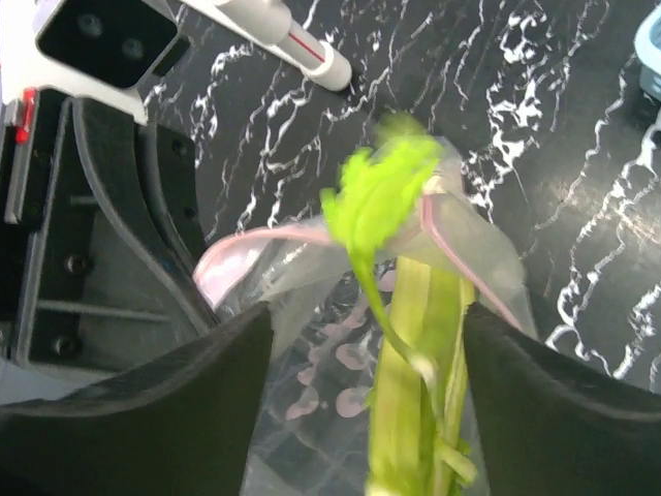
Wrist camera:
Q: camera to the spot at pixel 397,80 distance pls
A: The spot at pixel 397,80 sits about 42.8 centimetres away.
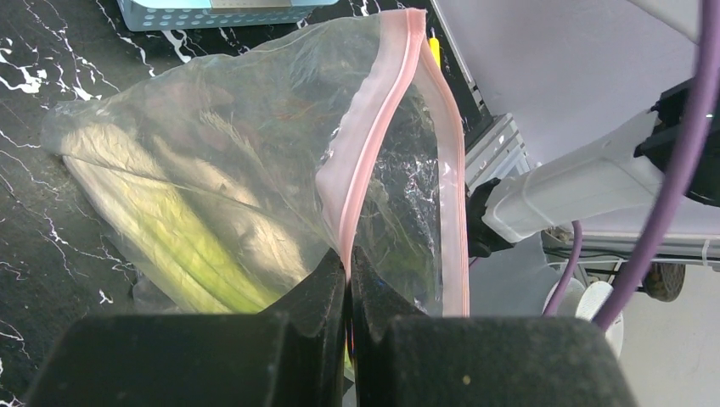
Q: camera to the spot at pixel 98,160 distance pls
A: The spot at pixel 98,160 sits about 31.2 centimetres away.
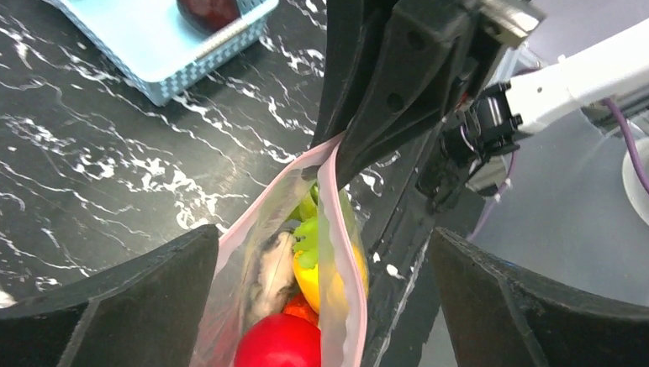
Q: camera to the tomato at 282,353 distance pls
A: The tomato at 282,353 sits about 27.7 centimetres away.
